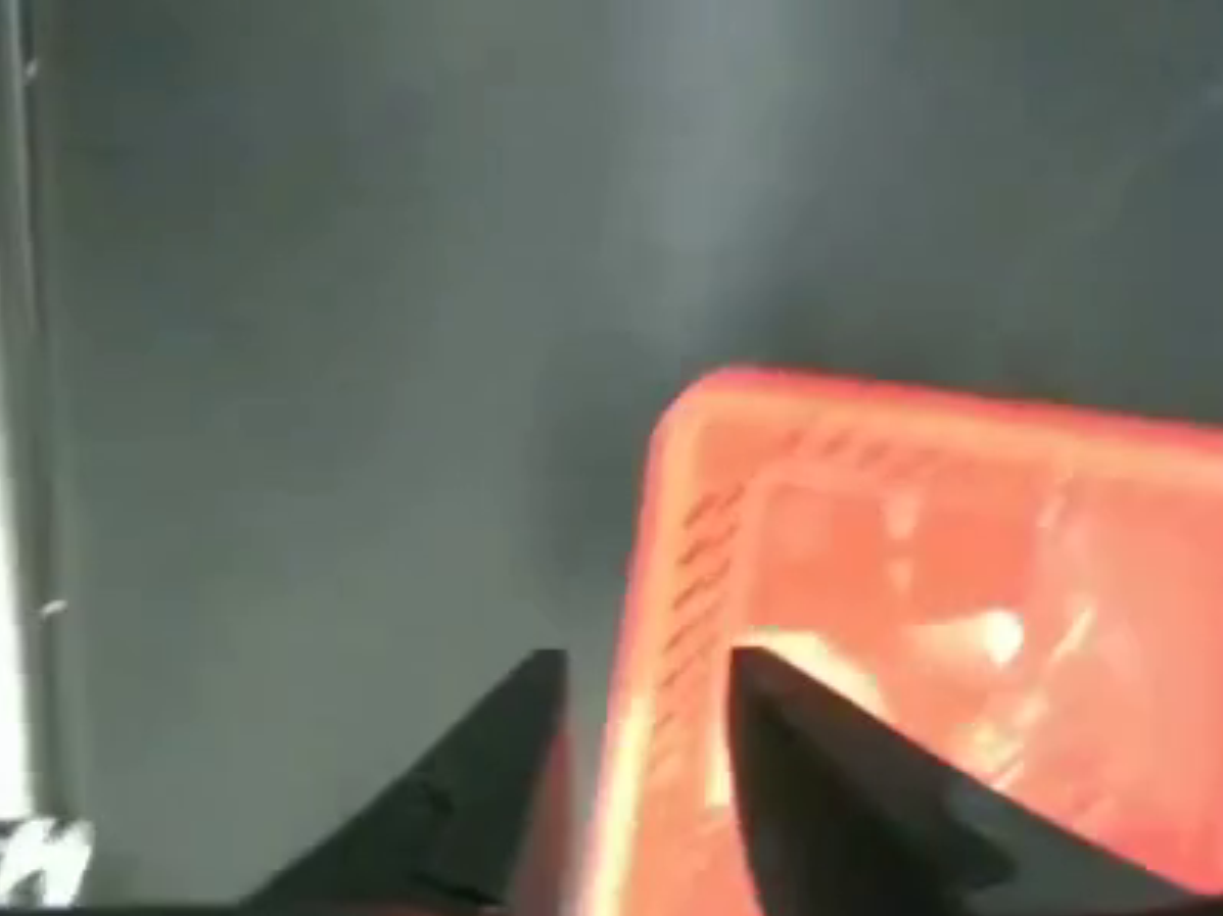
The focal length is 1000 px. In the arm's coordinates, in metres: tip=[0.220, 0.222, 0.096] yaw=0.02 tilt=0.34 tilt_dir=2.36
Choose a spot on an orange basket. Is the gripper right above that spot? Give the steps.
Orange basket: at (1212, 629)
Spot straight below the gripper: (742, 572)
Offset right in the picture ≈ 0.090 m
Offset up in the picture ≈ -0.009 m
Picture right, in the arm's axes = (cos(yaw), sin(yaw)) = (cos(0.02), sin(0.02)) = (1.000, 0.020)
Picture up, in the arm's axes = (-sin(yaw), cos(yaw)) = (-0.020, 1.000)
Move = offset right × picture right + offset up × picture up = 0.090 × (1.000, 0.020) + (-0.009) × (-0.020, 1.000) = (0.090, -0.007) m
Target = tip + move = (0.220, 0.222) + (0.090, -0.007) = (0.310, 0.215) m
Length of the move = √(0.090² + (-0.007)²) = 0.090 m
Lined up (within 0.02 m)? 0.090 ≥ 0.02, so no
